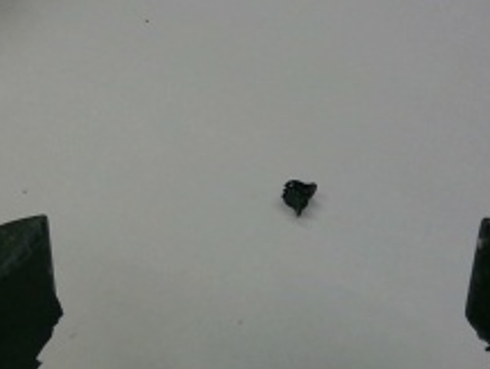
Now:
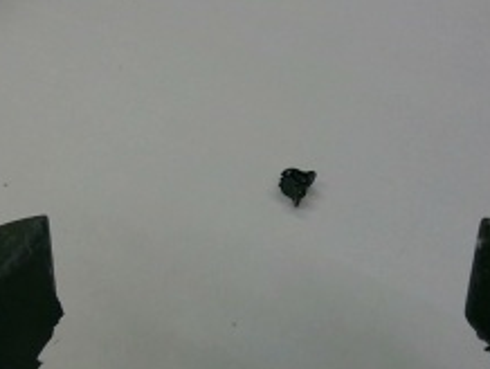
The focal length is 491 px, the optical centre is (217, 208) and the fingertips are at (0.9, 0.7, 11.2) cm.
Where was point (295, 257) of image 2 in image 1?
[297, 262]
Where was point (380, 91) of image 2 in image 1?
[378, 112]
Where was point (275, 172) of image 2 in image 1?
[278, 183]
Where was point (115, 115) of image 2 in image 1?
[126, 130]
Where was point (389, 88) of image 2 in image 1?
[386, 110]
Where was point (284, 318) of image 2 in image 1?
[287, 317]
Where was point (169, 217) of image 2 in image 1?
[177, 223]
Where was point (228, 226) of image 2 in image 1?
[233, 232]
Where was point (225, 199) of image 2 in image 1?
[231, 208]
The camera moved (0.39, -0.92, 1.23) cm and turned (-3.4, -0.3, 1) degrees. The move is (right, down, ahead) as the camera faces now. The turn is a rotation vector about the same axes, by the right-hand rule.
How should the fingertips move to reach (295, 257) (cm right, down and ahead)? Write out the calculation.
Same point in image 1: (297, 262)
Lens distortion: small
Without the rotation = (297, 262) rotated by (3.4, 0.3, -1) degrees = (300, 231)
Shift in y = 231 - 257 = -26 px
Pixels from centre = 231 - 208 = 23 px
Depth = (focal length * move down - pixels from centre * move ahead) / shift = (491 * (-0.92) - 23 * 1.23) / (-26) = (-451.72 - 28.29) / (-26) = -480.01 / (-26) = 18.5 cm
Right of the camera = (x - centre x) * depth / focal length = (295 - 217) * 18.5 / 491 = 2.9 cm
Down from the camera = (y - centre y) * depth / focal length = (257 - 208) * 18.5 / 491 = 1.8 cm
Offset = (right, down, depth) - fingertips = (2.9, 1.8, 18.5) - (0.9, 0.7, 11.2) = (2.0, 1.1, 7.3) cm
Between the fingers? no
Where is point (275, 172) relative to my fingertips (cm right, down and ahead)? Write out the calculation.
Same point in image 1: (278, 183)
Lens distortion: small
Without the rotation = (278, 183) rotated by (3.4, 0.3, -1) degrees = (280, 153)
Shift in y = 153 - 172 = -19 px
Pixels from centre = 153 - 208 = -55 px
Depth = (focal length * move down - pixels from centre * move ahead) / shift = (491 * (-0.92) - (-55) * 1.23) / (-19) = (-451.72 - (-67.65)) / (-19) = -384.07 / (-19) = 20.2 cm
Right of the camera = (x - centre x) * depth / focal length = (275 - 217) * 20.2 / 491 = 2.4 cm
Down from the camera = (y - centre y) * depth / focal length = (172 - 208) * 20.2 / 491 = -1.5 cm
Offset = (right, down, depth) - fingertips = (2.4, -1.5, 20.2) - (0.9, 0.7, 11.2) = (1.5, -2.2, 9.0) cm
Between the fingers? no
